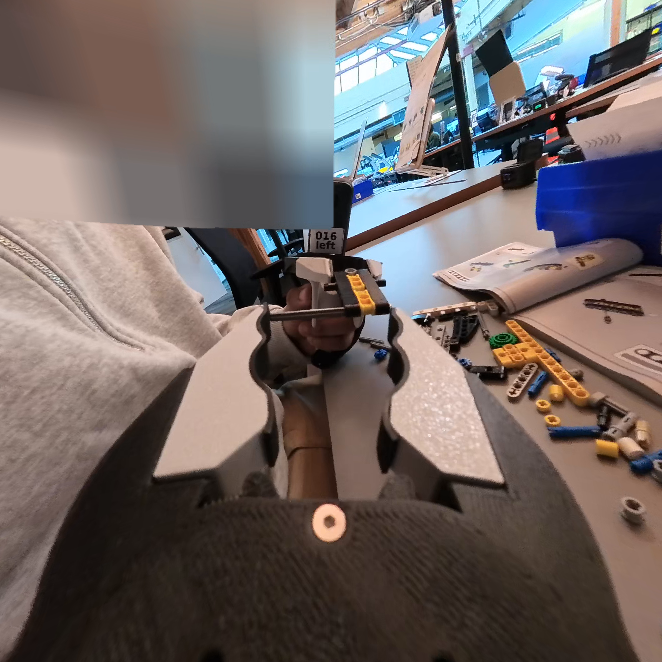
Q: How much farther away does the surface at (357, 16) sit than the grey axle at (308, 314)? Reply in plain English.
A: by 164.8 inches
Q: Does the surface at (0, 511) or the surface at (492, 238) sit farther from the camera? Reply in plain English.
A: The surface at (492, 238) is the farther one.
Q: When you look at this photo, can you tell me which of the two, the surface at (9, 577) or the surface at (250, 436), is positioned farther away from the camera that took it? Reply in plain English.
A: I think the surface at (9, 577).
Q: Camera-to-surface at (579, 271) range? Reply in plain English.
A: 10.3 inches, roughly.
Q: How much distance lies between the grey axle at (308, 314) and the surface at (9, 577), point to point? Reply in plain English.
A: Close to 7.0 inches.
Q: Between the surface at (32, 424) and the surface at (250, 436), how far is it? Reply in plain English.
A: Estimated: 5.7 inches.
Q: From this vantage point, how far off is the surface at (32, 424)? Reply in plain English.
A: 5.3 inches.
